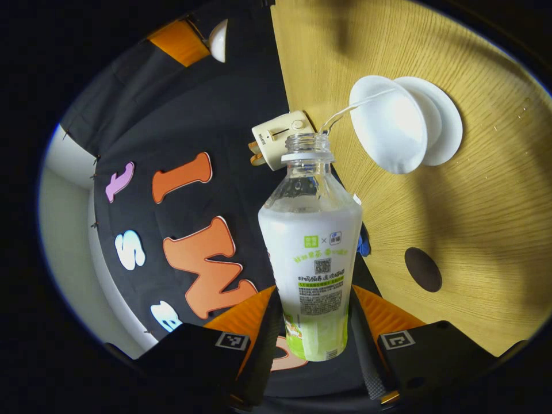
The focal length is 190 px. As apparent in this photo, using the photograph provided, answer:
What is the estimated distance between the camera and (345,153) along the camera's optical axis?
1.201 feet

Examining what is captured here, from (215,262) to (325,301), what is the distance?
1.876 ft

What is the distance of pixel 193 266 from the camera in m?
0.598

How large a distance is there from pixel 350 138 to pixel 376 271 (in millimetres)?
463

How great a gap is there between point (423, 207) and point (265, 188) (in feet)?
1.611

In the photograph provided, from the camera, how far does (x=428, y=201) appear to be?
175mm

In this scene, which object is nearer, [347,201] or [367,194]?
[347,201]

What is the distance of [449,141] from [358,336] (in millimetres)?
174

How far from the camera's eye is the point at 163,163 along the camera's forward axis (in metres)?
0.628

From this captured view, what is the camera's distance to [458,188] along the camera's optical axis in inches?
4.52

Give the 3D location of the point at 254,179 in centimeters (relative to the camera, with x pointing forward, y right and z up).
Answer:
(61.1, -7.4, 10.3)

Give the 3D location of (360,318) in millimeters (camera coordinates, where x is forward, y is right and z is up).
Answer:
(80, 46, -75)

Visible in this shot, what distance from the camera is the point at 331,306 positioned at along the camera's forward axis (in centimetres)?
9.3

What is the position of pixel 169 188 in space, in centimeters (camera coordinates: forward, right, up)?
(63.6, -42.3, 8.3)

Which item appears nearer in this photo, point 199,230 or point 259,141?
point 259,141

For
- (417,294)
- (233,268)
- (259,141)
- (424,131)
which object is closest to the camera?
(424,131)

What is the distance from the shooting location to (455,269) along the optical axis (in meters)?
0.145

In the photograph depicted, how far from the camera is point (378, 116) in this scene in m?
0.122

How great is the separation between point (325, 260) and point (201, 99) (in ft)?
2.382

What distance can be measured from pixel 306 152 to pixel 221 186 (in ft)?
1.851

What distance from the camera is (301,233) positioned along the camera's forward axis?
0.268ft

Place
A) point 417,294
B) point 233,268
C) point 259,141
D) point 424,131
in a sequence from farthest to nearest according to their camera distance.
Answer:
point 233,268
point 259,141
point 417,294
point 424,131

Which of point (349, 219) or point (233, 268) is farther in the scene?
point (233, 268)
